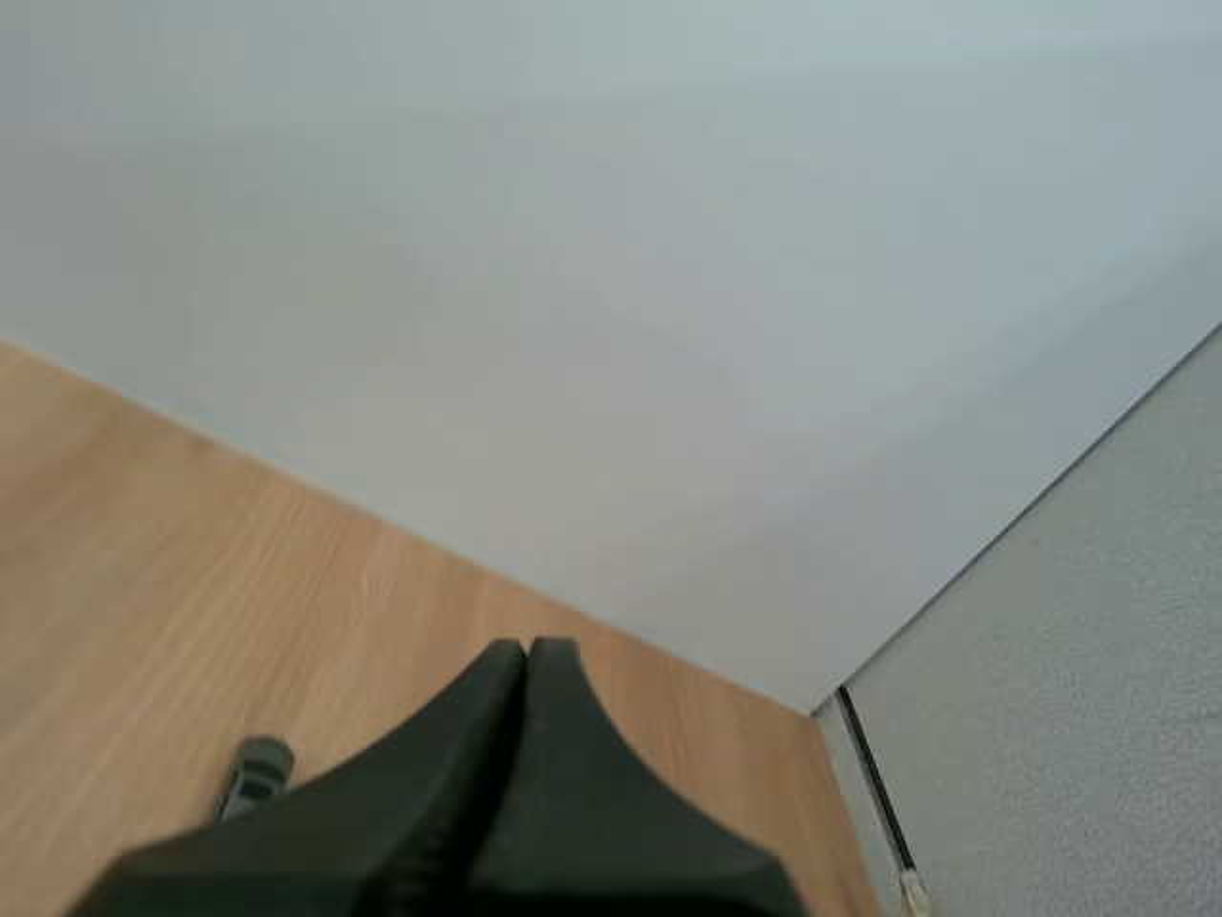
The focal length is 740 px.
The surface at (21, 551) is 0.0 cm above the tabletop.
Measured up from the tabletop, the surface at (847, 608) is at 11.3 cm.
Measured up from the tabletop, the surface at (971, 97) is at 43.3 cm.
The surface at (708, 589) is 7.0 cm above the tabletop.
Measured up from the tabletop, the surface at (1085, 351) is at 36.9 cm.
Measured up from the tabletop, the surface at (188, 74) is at 21.3 cm.
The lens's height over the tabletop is 34.7 cm.
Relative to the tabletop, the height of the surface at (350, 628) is 0.0 cm.
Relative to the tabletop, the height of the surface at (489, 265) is 20.7 cm.
